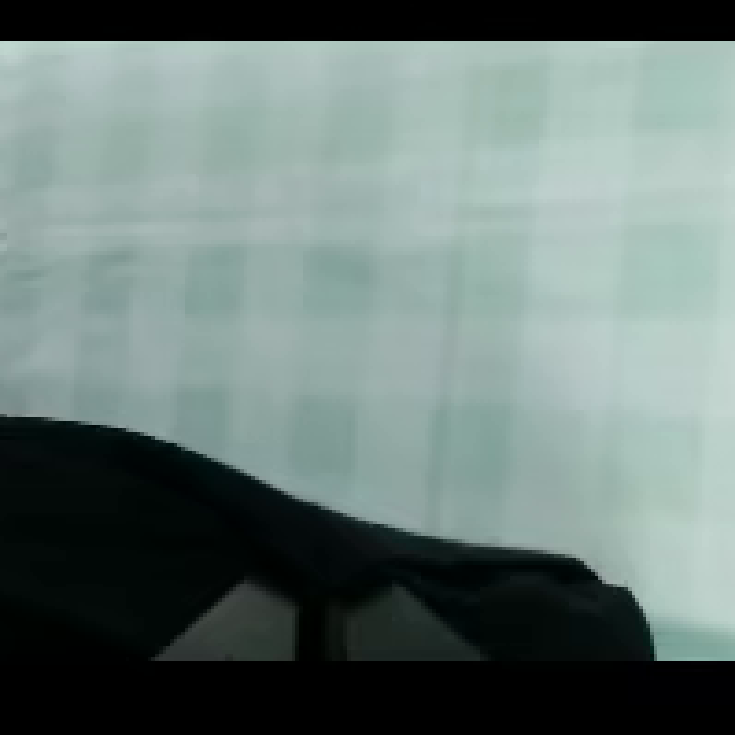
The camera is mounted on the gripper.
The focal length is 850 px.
When you look at this photo, can you tell me which of the two, pixel column 349, row 326 or pixel column 674, row 611, is positioned farther away from the camera that took it?
Answer: pixel column 349, row 326
Which object, pixel column 611, row 341 or pixel column 97, row 142, has more distance to the camera?
Answer: pixel column 97, row 142
Could you check which is nearer to the camera, pixel column 208, row 101 or pixel column 363, row 470?
Answer: pixel column 363, row 470
